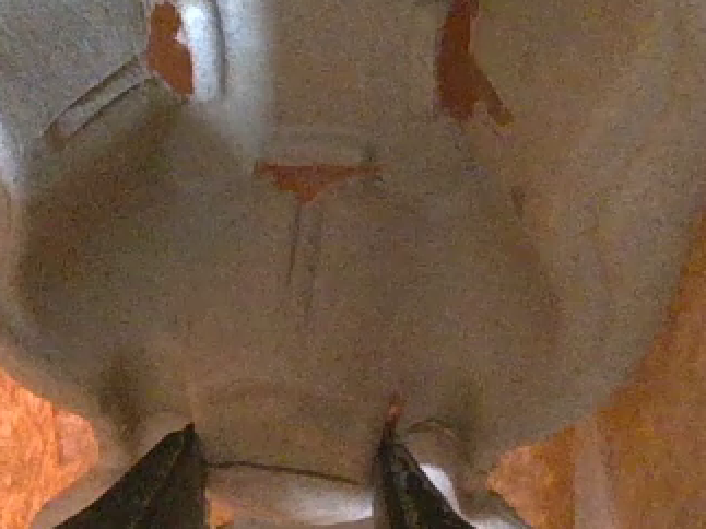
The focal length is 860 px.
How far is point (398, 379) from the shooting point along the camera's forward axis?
139 mm

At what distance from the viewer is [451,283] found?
0.137 meters

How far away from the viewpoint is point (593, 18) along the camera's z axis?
0.107 m

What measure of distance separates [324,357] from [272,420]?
1.3 centimetres

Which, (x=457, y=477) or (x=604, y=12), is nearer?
(x=604, y=12)

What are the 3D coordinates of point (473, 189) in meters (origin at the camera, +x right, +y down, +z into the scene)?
(0.019, -0.012, 0.135)

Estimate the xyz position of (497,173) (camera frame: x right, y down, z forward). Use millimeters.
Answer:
(22, -13, 129)

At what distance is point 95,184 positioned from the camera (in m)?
0.133

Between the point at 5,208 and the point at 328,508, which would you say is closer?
the point at 5,208

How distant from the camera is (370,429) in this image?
13.8cm

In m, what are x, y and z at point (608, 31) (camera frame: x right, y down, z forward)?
(0.031, -0.028, 0.106)

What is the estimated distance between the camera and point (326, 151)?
0.137 meters

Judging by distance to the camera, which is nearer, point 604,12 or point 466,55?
point 604,12

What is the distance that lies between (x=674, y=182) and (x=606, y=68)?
17 mm

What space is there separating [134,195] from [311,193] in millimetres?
29

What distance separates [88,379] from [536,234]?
0.074 metres

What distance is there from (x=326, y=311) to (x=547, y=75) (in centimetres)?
5.0

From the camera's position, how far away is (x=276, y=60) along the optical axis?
13.0 centimetres

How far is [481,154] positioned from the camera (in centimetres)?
13.1

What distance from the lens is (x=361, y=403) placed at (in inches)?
5.43

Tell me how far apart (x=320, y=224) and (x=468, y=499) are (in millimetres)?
50
